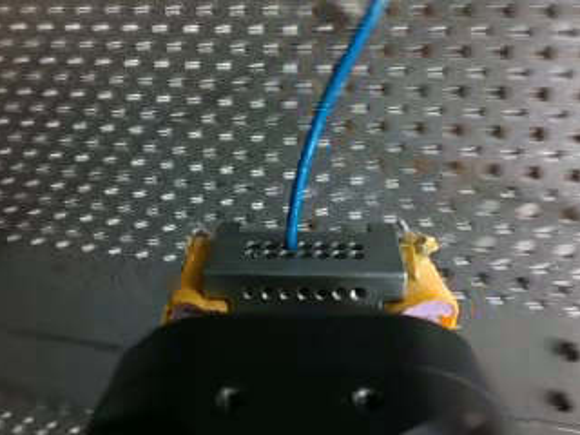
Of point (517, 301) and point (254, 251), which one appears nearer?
point (254, 251)

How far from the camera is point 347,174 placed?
0.332 meters

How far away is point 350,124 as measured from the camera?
0.325m

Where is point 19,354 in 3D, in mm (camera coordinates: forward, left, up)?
(433, 212, -107)

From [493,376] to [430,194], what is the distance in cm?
11.7

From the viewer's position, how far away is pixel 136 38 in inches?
13.94

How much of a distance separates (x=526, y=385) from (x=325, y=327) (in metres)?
0.283

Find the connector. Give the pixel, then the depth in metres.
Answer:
(301, 267), 0.114 metres

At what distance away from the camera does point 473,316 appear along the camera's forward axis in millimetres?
323

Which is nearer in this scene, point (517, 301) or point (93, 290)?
point (517, 301)

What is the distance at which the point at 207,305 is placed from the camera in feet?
0.380

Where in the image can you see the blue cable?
(314, 147)

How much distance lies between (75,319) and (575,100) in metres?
0.362

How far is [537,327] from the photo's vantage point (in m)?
0.313

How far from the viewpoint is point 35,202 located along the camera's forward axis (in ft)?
1.316

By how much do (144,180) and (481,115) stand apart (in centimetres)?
21.8

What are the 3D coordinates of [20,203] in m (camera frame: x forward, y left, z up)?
(0.404, 0.195, 0.010)

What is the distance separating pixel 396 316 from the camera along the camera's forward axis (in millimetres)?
88
